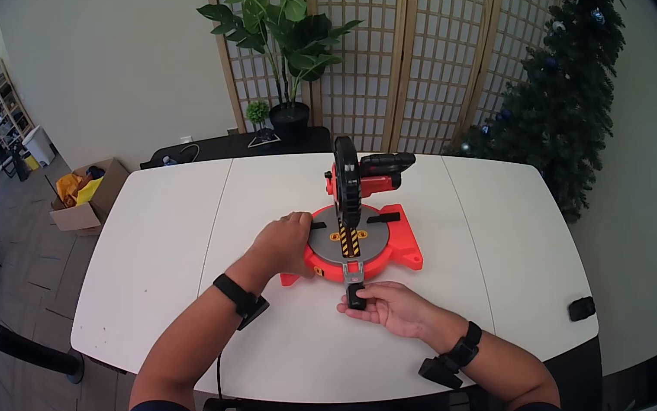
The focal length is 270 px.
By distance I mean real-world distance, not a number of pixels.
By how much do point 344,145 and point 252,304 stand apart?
263mm

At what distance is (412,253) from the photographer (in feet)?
1.499

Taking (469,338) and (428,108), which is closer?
(469,338)

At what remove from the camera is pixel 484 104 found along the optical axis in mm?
1190

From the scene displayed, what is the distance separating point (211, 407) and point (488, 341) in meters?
0.511

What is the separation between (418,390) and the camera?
340 millimetres

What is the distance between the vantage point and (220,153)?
3.803 ft

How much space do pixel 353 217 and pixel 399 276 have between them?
0.193 meters

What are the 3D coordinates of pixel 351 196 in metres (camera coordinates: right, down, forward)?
(0.031, -0.012, 0.356)

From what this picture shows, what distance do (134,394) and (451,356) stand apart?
0.425 metres

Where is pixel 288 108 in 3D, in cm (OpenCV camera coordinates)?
(-17.4, -43.6, 112.2)

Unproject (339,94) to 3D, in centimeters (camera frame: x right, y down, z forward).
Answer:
(5.7, -53.7, 121.0)

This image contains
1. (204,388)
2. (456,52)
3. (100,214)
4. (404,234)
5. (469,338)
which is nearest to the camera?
(469,338)

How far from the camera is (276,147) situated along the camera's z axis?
1.154 m

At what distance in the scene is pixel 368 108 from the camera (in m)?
1.250

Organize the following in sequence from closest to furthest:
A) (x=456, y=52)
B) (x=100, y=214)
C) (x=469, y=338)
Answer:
(x=469, y=338) < (x=456, y=52) < (x=100, y=214)

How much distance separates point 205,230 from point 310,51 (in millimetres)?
713

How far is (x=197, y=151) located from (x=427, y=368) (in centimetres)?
132.2

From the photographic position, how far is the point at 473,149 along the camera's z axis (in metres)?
1.122

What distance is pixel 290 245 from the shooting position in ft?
1.347

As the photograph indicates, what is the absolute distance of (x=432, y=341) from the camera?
32.9 cm

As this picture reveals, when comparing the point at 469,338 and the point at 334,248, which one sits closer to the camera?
the point at 469,338
